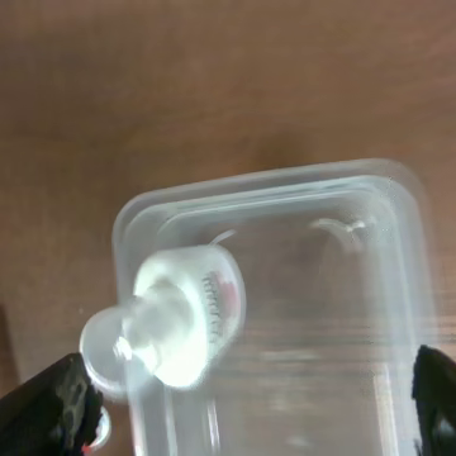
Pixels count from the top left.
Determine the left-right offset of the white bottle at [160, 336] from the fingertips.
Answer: Should be 2.8 cm to the left.
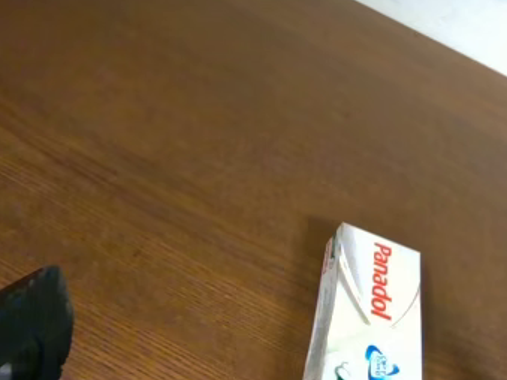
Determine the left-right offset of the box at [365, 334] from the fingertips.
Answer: Should be 2.7 cm to the right.
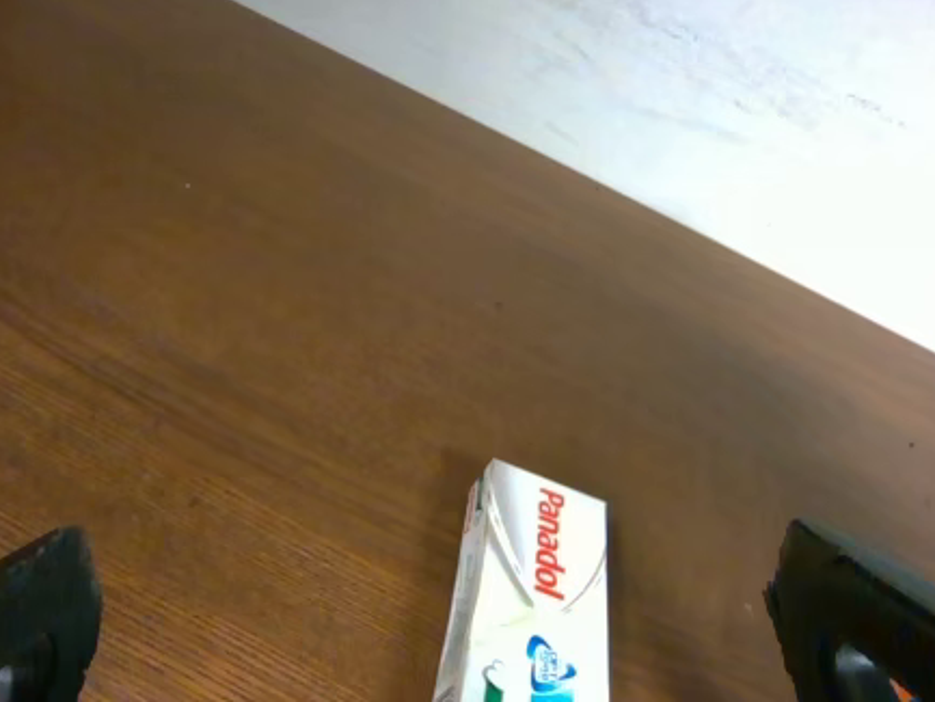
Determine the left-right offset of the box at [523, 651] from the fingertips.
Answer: Should be 2.6 cm to the right.
